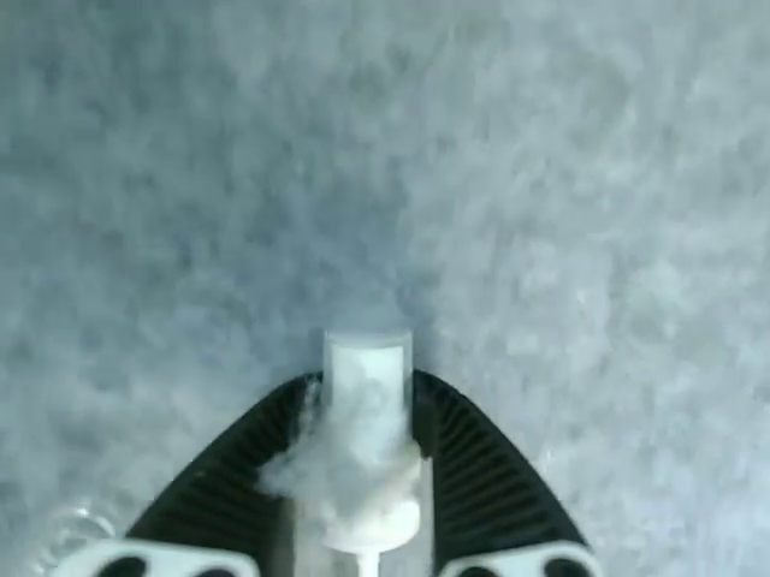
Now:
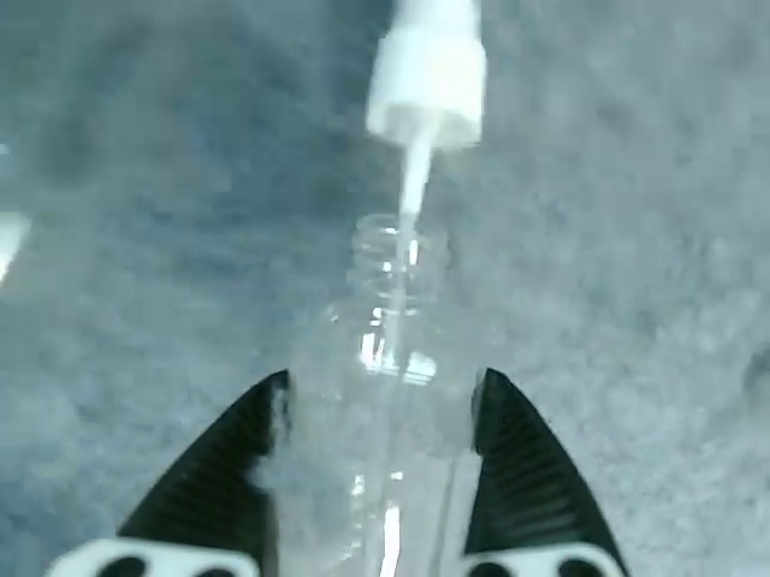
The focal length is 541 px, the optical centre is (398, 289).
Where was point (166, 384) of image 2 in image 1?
out of view
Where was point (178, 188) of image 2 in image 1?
out of view
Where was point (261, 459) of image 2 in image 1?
on the gripper
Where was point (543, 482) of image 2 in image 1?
on the gripper
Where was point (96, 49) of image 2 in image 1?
out of view
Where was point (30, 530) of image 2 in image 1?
out of view
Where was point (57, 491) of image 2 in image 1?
out of view
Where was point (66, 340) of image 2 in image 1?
out of view
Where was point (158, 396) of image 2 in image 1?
out of view
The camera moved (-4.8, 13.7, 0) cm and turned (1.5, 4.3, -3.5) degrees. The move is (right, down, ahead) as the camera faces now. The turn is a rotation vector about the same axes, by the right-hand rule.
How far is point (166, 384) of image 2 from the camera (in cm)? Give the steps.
Same point in image 1: out of view, so can't triangulate
Estimated depth ≈ 15.4 cm
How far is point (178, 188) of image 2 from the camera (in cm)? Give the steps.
Same point in image 1: out of view, so can't triangulate
Estimated depth ≈ 13.6 cm
